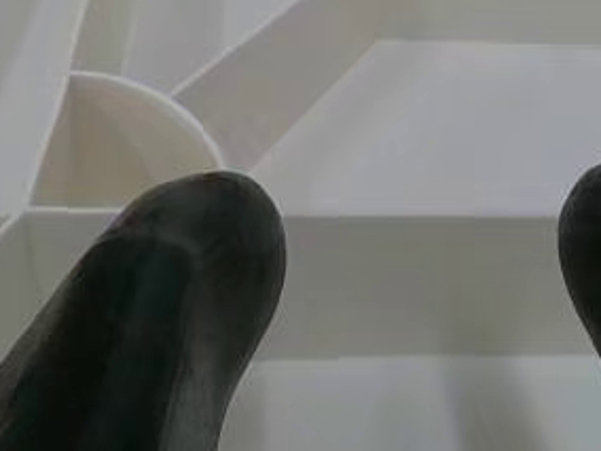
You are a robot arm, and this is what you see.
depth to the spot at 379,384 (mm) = 143
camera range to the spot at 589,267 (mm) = 96
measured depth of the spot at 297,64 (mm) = 193
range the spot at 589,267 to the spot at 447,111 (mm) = 117
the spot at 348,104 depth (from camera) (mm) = 205
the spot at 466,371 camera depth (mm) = 146
